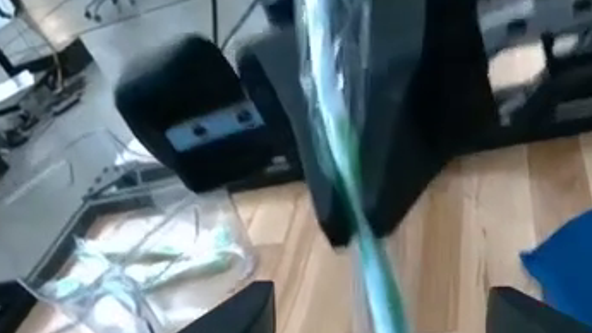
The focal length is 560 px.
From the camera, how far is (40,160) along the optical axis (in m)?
3.50

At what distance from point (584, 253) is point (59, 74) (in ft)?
15.28

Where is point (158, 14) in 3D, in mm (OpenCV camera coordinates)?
(-1196, -1322, 5142)

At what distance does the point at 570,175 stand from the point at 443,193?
0.10 m

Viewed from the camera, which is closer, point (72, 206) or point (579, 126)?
point (579, 126)

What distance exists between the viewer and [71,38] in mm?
4749

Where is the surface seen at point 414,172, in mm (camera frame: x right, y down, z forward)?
(34, 2, 160)

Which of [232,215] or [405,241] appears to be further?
[232,215]

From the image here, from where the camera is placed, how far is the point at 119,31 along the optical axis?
5213 millimetres

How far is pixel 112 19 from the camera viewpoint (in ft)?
17.96

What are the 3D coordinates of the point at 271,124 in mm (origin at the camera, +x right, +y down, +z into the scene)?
(-8, -15, 208)

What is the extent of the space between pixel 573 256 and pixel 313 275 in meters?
0.20

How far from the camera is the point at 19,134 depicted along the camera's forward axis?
389.1 cm

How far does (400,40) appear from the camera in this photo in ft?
0.55

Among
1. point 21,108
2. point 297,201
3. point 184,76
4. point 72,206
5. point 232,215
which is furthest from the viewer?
point 21,108

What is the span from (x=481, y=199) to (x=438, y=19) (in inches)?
12.52

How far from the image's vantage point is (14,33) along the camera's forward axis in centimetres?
462.6

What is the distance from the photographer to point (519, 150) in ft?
1.62

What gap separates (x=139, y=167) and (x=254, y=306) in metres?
0.65

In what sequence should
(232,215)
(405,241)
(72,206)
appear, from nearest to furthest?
(405,241), (232,215), (72,206)

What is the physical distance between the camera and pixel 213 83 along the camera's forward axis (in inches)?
8.63

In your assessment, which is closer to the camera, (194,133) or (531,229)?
(194,133)

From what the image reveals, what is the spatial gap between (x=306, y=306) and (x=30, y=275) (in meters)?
0.32
